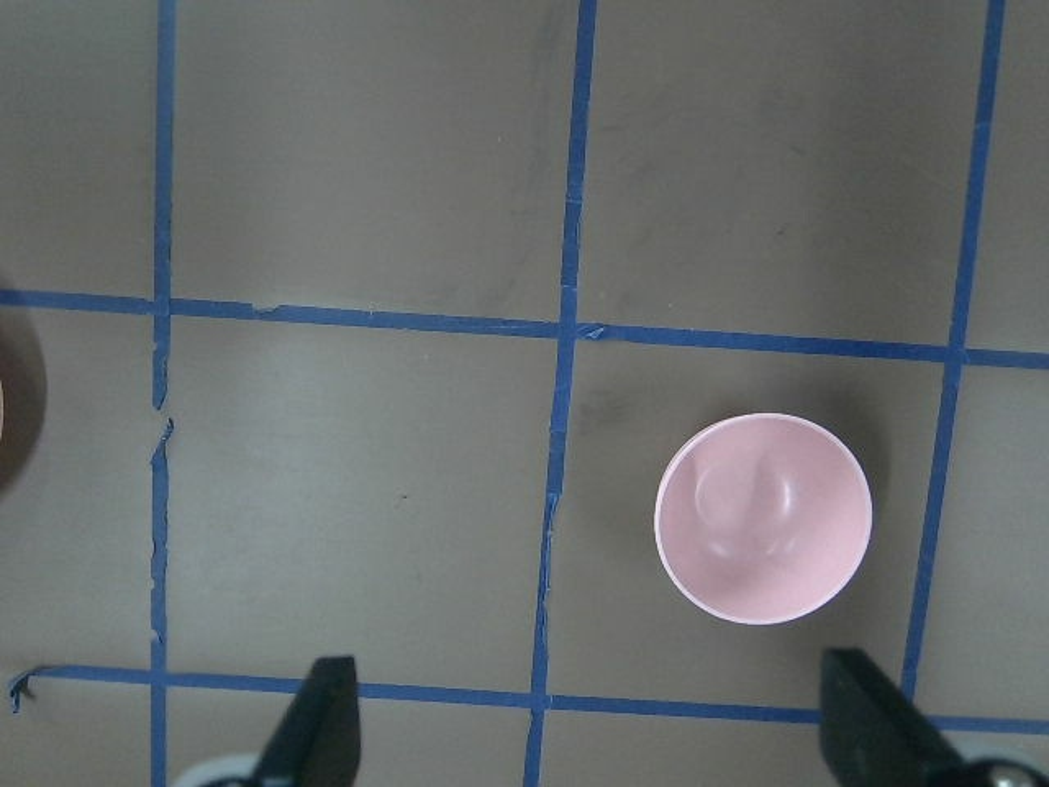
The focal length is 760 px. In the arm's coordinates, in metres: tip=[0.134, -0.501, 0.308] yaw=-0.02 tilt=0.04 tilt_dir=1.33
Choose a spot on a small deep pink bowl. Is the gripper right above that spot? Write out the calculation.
Small deep pink bowl: at (762, 500)
Going straight down, the gripper lands at: (547, 459)
Error right in the image ≈ 0.132 m
Error up in the image ≈ -0.028 m
Image right, in the arm's axes = (cos(yaw), sin(yaw)) = (cos(-0.02), sin(-0.02)) = (1.000, -0.020)
Image up, in the arm's axes = (-sin(yaw), cos(yaw)) = (0.020, 1.000)
Move = error right × image right + error up × image up = 0.132 × (1.000, -0.020) + (-0.028) × (0.020, 1.000) = (0.131, -0.031) m
Goal = tip + move = (0.134, -0.501) + (0.131, -0.031) = (0.265, -0.532) m
Length of the move = √(0.131² + (-0.031)²) = 0.135 m
Lined up (within 0.02 m)? 0.135 ≥ 0.02, so no
